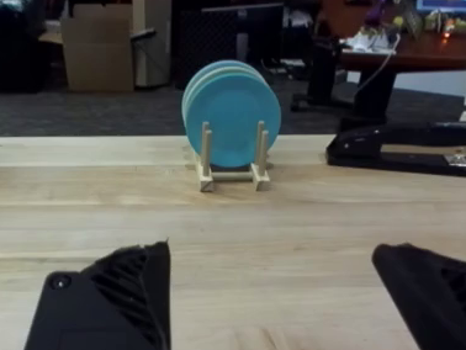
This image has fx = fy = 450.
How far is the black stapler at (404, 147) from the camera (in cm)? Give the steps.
Actual size: about 5.9 cm
Edge pixels: (404, 123), (404, 170)
Size in the image = 170 - 123 = 47 px
Depth = focal length * actual size / size in the image = 450 * 5.9 / 47 = 56.5 cm
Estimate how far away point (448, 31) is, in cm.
147.3
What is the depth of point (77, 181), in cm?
56.3
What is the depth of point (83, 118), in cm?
284.2
